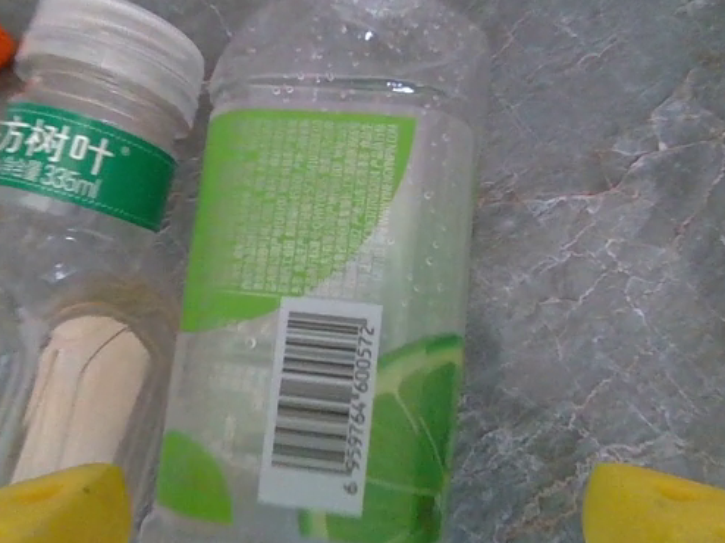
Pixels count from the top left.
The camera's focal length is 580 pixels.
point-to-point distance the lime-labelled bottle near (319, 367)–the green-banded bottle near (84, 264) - 58 mm
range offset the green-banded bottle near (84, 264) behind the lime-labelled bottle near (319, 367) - 24 mm
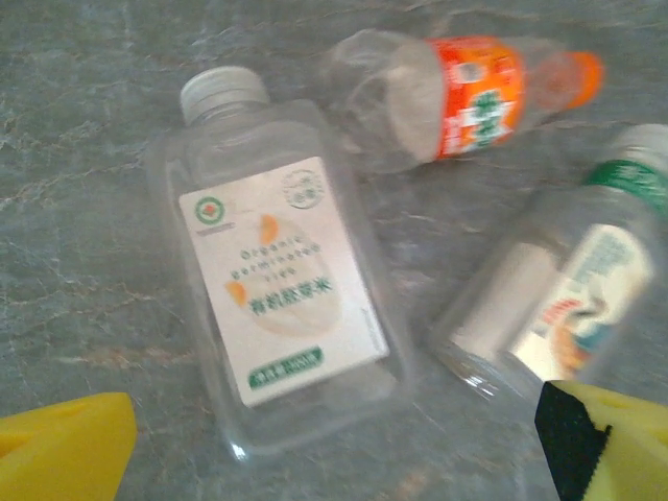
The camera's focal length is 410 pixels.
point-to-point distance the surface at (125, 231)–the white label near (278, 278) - 97 mm
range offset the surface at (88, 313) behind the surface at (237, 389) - 46 mm
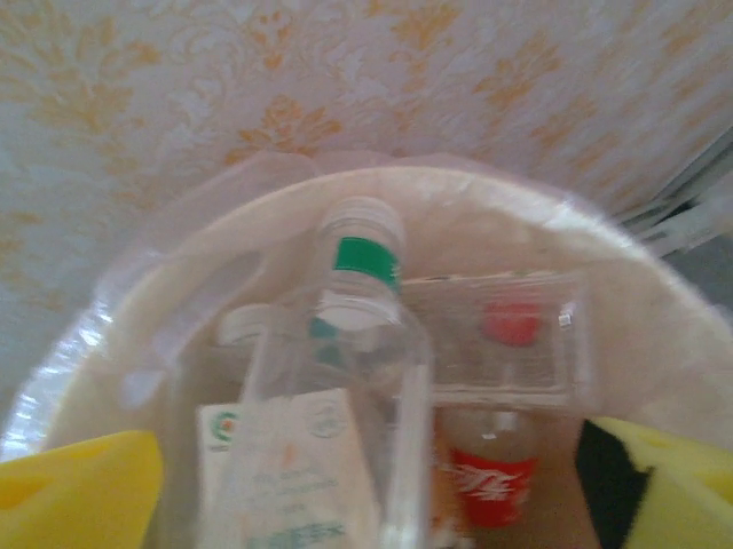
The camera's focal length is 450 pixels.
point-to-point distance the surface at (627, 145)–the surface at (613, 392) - 287 mm
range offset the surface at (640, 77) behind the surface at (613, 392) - 80 mm
